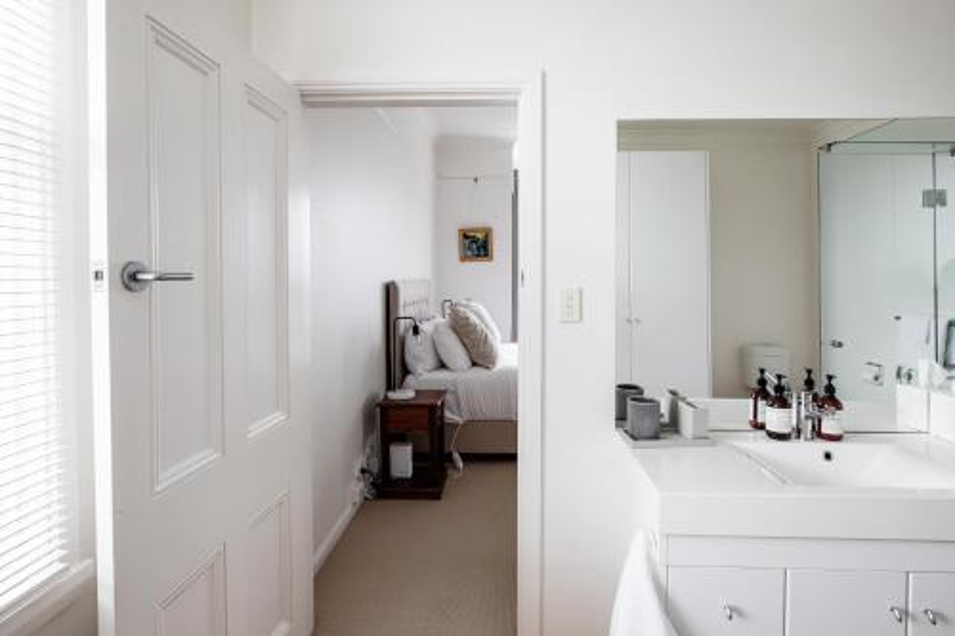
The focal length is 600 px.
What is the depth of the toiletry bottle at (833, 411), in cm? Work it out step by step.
Opposite edges: (829, 373), (831, 441)
Actual span ≈ 21.1 cm
Span in the image = sqrt((831 - 829)^2 + (441 - 373)^2) = 68 px
Distance = focal length * actual span / span in the image = 600 * 21.1 / 68 = 186.2 cm
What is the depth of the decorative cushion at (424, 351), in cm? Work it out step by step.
Opposite edges: (422, 322), (422, 374)
Actual span ≈ 36.5 cm
Span in the image = 374 - 322 = 52 px
Distance = focal length * actual span / span in the image = 600 * 36.5 / 52 = 421.2 cm
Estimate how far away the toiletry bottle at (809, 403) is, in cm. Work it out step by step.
Opposite edges: (808, 367), (807, 439)
Actual span ≈ 23.1 cm
Span in the image = sqrt((808 - 807)^2 + (439 - 367)^2) = 72 px
Distance = focal length * actual span / span in the image = 600 * 23.1 / 72 = 192.5 cm
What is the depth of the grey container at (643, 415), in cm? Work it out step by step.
Opposite edges: (642, 395), (642, 440)
Actual span ≈ 13.7 cm
Span in the image = 440 - 395 = 45 px
Distance = focal length * actual span / span in the image = 600 * 13.7 / 45 = 182.7 cm
